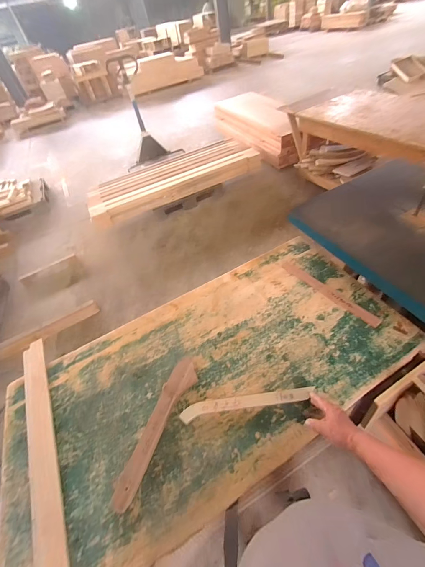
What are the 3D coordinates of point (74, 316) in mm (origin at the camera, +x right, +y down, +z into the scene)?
(-1073, 251, 2108)

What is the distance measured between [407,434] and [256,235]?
2.018 m

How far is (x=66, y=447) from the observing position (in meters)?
0.777

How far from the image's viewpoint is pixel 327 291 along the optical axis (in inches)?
37.42

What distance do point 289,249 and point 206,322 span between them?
49.0 centimetres

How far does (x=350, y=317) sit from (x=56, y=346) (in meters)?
1.967

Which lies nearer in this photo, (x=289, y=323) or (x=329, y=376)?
(x=329, y=376)

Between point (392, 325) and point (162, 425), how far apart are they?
0.762 m

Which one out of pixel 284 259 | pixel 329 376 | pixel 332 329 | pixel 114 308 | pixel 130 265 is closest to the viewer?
pixel 329 376

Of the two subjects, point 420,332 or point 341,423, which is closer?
point 341,423

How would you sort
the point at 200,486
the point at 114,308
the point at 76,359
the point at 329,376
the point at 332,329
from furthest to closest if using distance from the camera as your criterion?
the point at 114,308
the point at 76,359
the point at 332,329
the point at 329,376
the point at 200,486

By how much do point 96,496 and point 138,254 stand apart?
208.6 centimetres

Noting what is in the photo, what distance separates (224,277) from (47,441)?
2.485 feet

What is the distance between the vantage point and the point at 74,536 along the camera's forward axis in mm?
648

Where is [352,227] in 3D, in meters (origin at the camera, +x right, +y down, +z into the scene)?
(0.519, -0.212, 0.942)

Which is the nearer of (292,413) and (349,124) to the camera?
(292,413)

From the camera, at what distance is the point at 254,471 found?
0.657 metres

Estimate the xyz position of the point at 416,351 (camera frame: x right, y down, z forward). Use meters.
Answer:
(0.617, 0.201, 0.778)

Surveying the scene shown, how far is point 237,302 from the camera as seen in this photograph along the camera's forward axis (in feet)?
3.239

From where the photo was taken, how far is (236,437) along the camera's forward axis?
2.320ft

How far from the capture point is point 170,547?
599 millimetres

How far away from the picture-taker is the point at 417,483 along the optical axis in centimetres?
41.6

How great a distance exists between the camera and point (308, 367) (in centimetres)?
79.2
